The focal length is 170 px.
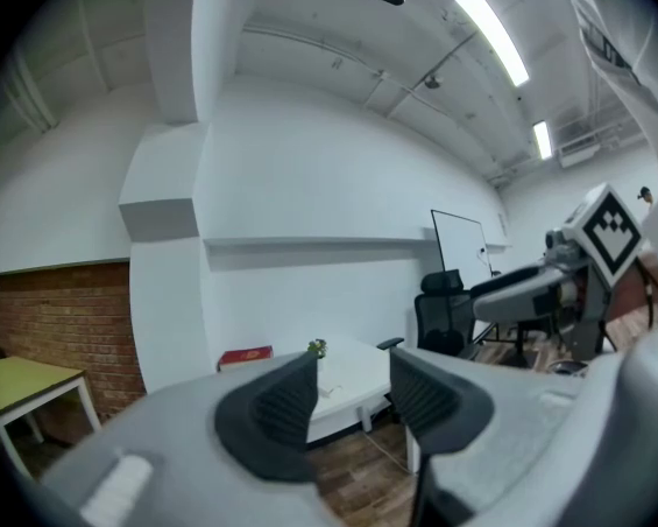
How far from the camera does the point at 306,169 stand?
3.641 feet

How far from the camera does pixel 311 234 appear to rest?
1.03 meters

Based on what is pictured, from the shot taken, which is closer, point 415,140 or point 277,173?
point 277,173

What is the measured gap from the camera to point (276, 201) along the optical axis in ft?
3.25

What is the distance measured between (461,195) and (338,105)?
1990 millimetres

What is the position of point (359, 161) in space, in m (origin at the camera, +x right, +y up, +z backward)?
(0.238, 0.846, -1.315)

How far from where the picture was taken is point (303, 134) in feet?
3.81

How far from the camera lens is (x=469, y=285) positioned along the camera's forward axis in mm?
1362

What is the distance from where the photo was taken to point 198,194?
2.410 ft

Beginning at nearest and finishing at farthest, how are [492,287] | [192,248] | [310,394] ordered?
[310,394] < [492,287] < [192,248]

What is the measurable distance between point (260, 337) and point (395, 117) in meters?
2.62

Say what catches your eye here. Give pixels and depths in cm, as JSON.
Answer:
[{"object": "red case", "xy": [245, 357], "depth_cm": 79.9}]

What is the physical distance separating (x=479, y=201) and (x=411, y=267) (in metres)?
2.24

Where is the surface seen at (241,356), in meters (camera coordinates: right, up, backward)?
(-0.461, -0.477, -0.811)

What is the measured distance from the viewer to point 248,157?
0.97 meters

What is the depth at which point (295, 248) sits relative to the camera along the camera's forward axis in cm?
113.3

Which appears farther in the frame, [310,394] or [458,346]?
[458,346]

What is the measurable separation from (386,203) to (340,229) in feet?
1.67
